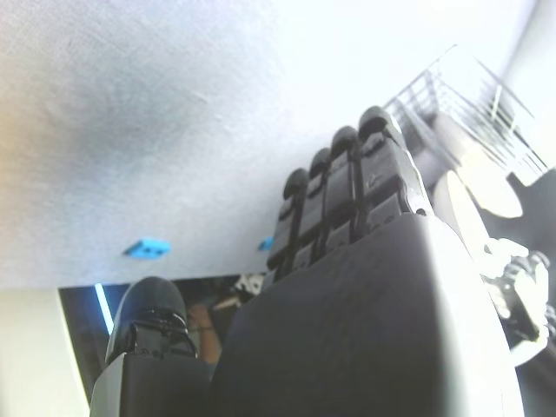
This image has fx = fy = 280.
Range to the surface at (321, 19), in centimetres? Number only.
20.1
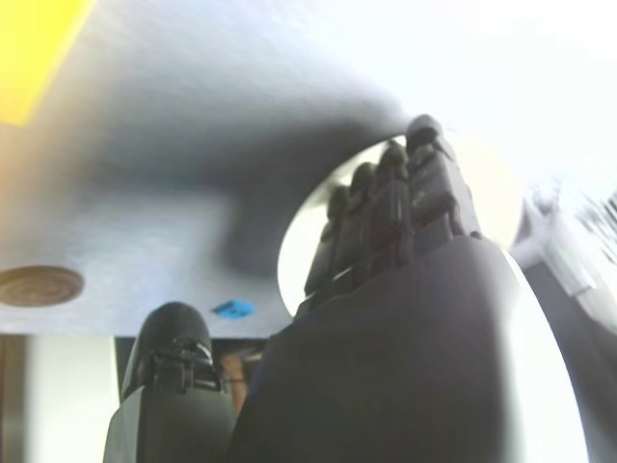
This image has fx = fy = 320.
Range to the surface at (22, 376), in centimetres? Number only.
48.0
